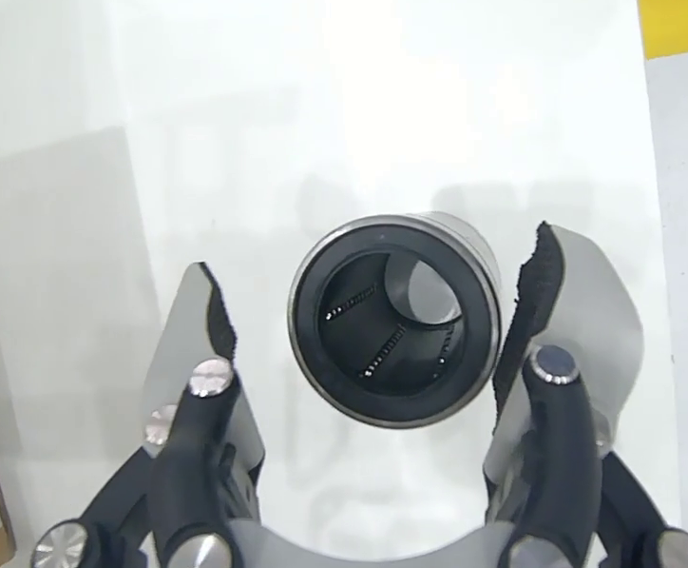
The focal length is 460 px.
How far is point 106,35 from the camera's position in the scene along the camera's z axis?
196 millimetres

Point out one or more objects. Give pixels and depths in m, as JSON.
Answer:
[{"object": "linear bearing", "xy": [393, 323], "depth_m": 0.154}]

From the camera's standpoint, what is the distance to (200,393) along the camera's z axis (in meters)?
0.089

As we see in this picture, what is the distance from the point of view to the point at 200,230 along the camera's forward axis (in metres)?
0.192

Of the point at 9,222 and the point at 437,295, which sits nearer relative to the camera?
the point at 437,295

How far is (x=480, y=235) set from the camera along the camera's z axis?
151 mm

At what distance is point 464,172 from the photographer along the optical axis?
0.495 feet

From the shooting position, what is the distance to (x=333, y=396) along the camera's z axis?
109mm

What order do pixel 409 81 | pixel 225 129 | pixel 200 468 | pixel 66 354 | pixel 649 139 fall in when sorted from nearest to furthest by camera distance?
pixel 200 468
pixel 649 139
pixel 409 81
pixel 225 129
pixel 66 354

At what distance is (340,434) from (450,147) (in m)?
0.118

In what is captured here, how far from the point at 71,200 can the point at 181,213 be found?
6.2 cm

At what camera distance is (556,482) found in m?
0.065

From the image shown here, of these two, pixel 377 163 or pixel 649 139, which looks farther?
pixel 377 163

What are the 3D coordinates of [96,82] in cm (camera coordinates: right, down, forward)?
(-11.0, -8.9, 20.1)

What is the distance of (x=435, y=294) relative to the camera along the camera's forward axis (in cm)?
16.0

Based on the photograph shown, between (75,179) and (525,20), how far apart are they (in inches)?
7.92

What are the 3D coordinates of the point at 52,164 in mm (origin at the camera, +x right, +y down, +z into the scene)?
(-137, -56, 217)

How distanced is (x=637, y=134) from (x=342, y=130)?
10.0 centimetres
